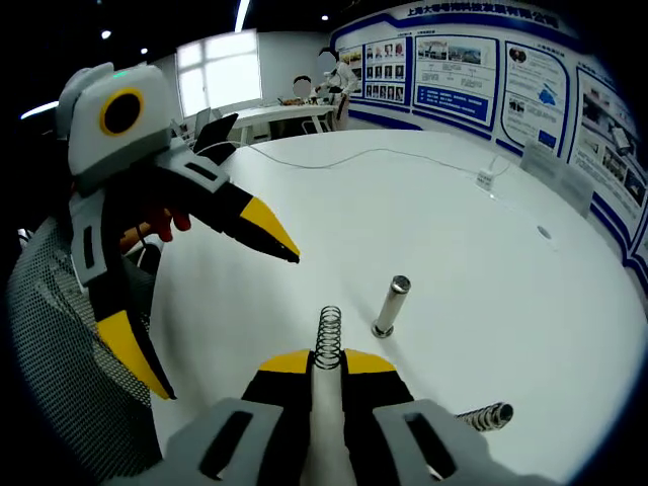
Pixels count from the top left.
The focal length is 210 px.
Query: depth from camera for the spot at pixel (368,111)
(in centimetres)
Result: 304.6
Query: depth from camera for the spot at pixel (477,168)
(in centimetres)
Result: 46.2
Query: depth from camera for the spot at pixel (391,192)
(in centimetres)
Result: 31.7
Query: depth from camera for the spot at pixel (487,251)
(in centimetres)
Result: 21.5
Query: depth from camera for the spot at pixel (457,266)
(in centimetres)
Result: 19.9
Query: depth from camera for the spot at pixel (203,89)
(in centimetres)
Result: 267.2
